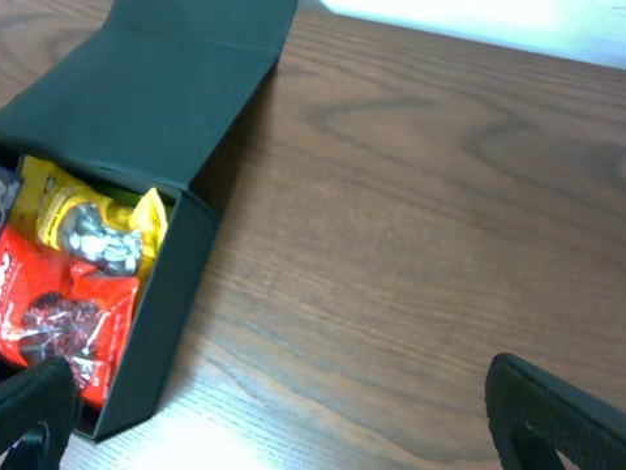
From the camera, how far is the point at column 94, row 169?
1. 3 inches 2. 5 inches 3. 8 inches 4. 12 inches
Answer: 4.
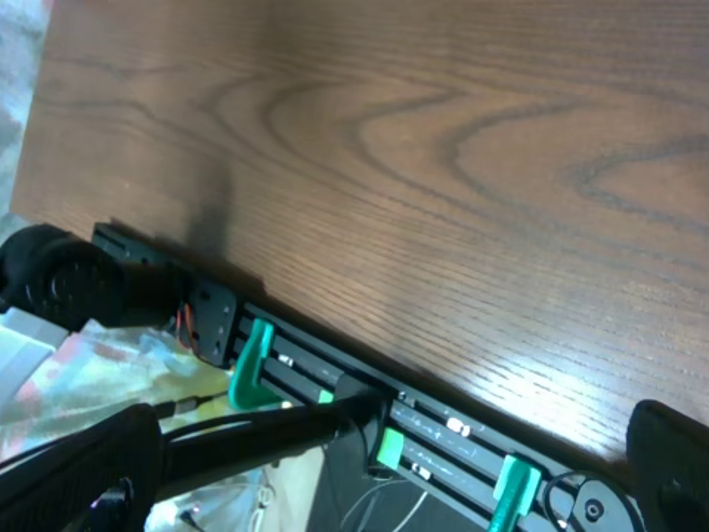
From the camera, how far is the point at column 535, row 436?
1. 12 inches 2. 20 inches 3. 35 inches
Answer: 1.
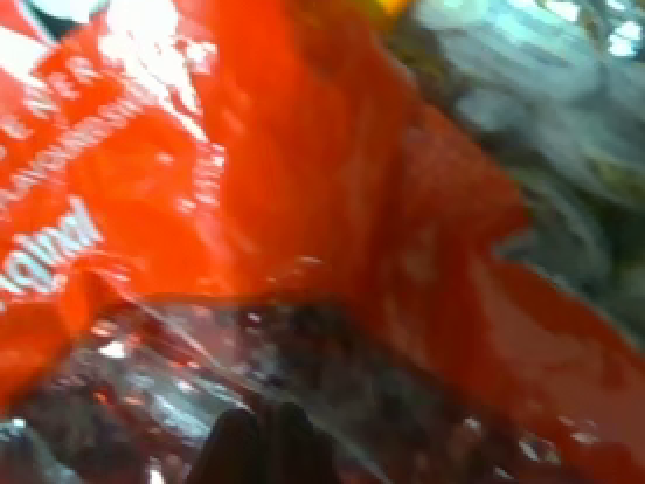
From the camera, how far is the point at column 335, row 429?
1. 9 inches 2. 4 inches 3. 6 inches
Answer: 2.
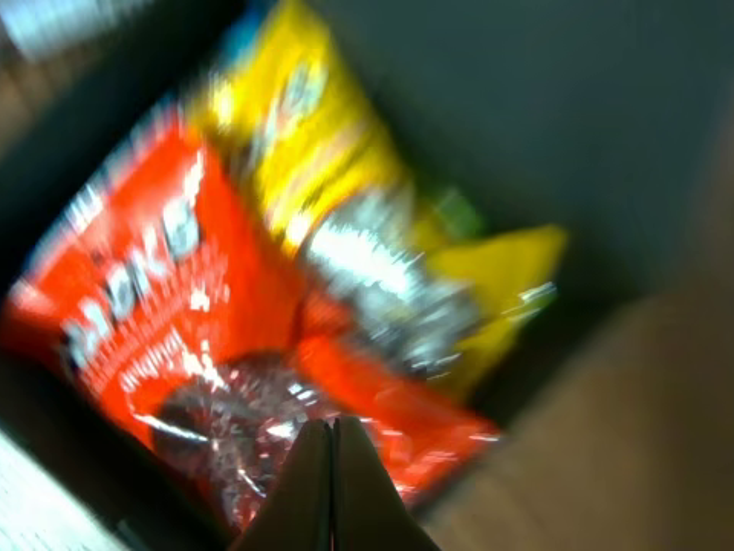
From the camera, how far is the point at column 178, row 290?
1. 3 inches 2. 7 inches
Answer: 2.
